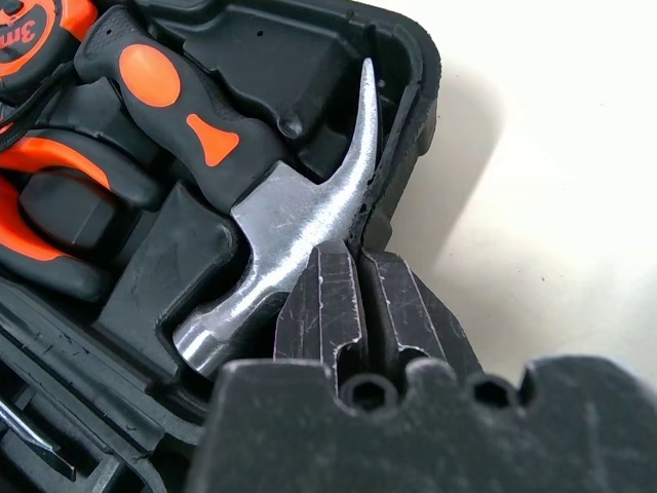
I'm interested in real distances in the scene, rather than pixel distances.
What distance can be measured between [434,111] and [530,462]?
94mm

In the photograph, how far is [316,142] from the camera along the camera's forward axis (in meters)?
0.13

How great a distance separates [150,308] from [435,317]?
0.09m

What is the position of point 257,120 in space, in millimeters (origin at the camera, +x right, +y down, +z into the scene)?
(-22, -40, 131)

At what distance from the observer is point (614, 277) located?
120mm

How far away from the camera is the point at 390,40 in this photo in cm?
12.0

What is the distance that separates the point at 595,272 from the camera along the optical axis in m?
0.12

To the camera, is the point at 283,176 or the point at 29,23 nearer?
the point at 283,176

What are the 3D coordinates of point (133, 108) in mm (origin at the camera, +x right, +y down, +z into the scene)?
(-69, -49, 146)

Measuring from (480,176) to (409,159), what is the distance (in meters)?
0.04

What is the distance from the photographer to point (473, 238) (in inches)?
5.32

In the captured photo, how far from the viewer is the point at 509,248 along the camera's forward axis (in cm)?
13.1

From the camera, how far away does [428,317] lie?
0.07 meters

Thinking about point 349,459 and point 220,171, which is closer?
point 349,459

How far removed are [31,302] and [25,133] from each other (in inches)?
2.85

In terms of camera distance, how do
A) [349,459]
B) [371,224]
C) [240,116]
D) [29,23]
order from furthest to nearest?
[29,23] → [240,116] → [371,224] → [349,459]

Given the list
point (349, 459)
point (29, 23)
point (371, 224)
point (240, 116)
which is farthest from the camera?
point (29, 23)

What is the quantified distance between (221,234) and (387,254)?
0.181 feet

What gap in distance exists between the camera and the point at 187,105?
0.456 ft

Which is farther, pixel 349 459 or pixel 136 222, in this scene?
pixel 136 222

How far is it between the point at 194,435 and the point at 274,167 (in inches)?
3.04

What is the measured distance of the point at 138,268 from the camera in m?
0.13

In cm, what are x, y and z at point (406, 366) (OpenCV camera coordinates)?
(1.3, 1.9, 6.3)
